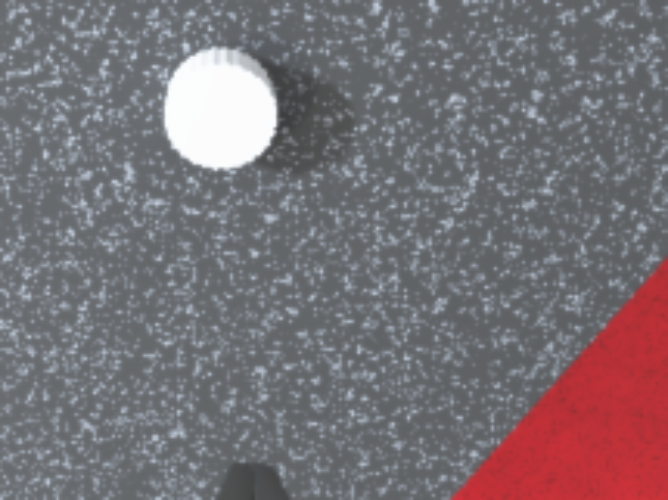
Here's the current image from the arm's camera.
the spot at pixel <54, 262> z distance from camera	30.4 cm
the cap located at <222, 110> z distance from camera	26.3 cm
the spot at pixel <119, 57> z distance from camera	26.7 cm
